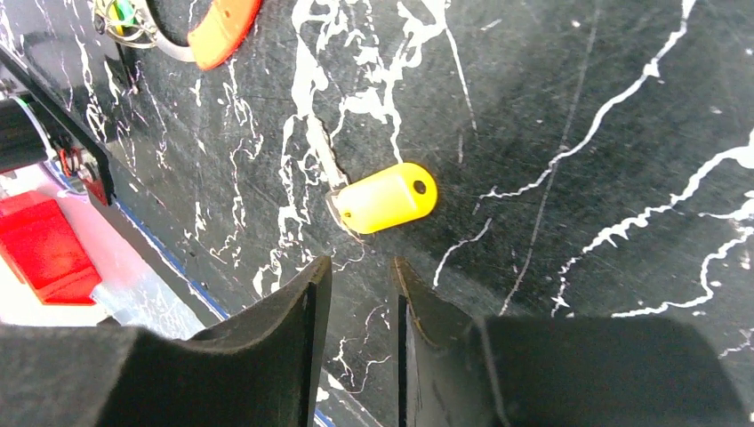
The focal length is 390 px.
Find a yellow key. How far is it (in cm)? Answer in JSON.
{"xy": [386, 200], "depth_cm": 14.7}
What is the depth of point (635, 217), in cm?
10.6
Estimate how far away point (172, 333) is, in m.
0.485
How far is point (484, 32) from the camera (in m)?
0.107
